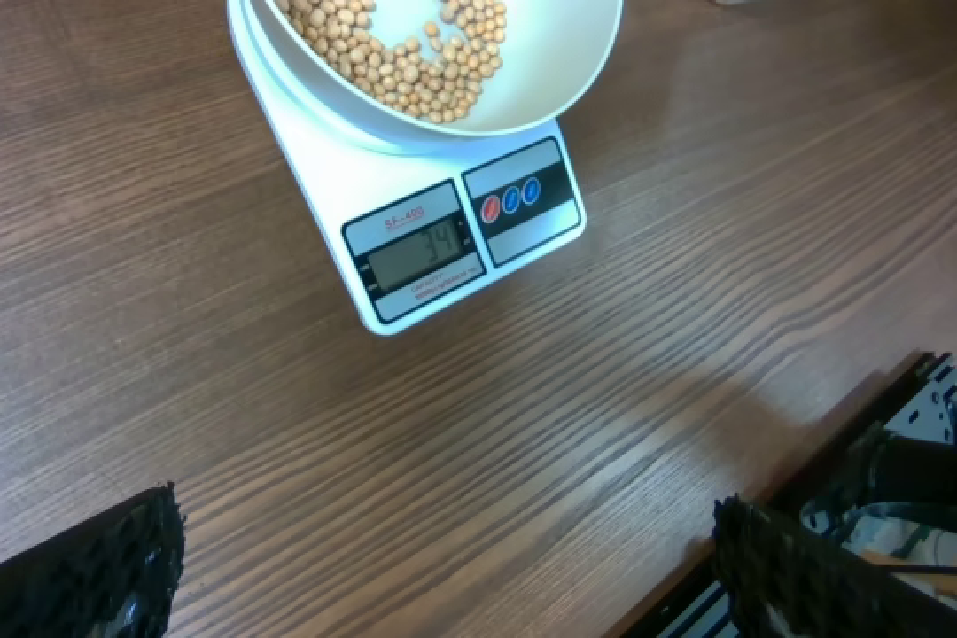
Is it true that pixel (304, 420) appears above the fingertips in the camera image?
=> Yes.
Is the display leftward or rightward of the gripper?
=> Left.
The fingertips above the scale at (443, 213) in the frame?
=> No.
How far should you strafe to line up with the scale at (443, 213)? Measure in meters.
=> Left: 0.010 m.
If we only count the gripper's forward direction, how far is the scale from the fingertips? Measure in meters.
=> Approx. 0.227 m.
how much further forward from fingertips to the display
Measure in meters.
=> Approx. 0.213 m.
